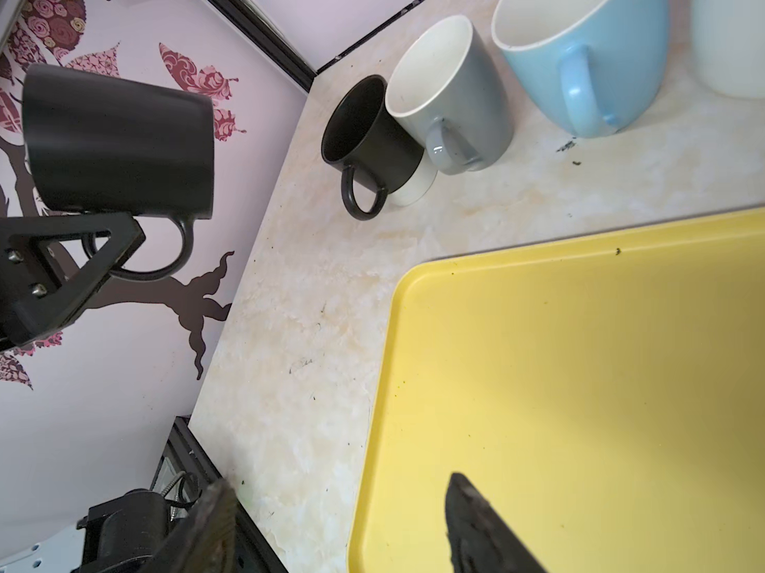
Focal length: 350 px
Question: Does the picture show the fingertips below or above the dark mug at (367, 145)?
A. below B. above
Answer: A.

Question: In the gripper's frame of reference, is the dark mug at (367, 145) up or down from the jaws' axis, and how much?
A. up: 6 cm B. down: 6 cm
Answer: A.

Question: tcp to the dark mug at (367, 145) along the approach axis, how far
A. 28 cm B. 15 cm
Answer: A.

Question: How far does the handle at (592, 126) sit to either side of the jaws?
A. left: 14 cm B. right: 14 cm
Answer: B.

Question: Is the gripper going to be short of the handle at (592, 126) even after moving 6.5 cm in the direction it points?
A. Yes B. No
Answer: A.

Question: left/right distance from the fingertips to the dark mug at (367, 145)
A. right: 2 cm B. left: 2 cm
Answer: A.

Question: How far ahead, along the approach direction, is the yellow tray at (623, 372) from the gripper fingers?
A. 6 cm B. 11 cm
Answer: B.

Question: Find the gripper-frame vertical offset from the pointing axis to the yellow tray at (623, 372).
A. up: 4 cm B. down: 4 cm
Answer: B.

